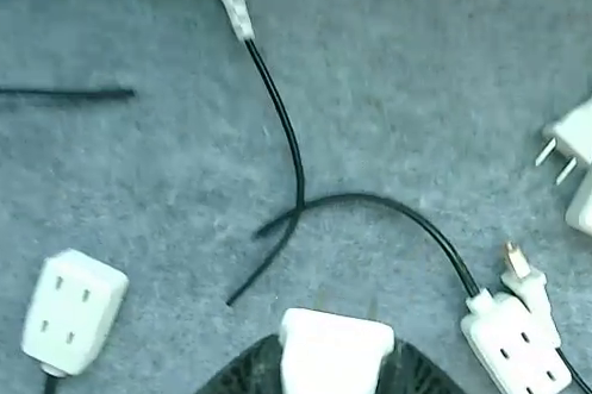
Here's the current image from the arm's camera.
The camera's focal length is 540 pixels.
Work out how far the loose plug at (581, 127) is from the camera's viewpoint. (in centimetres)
23.3 cm.

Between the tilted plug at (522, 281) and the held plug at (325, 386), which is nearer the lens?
The held plug.

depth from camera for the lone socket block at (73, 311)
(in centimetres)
23.3 cm.

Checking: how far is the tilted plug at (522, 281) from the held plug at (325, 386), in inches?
5.7 in.

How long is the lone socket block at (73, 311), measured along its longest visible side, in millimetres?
58 mm.

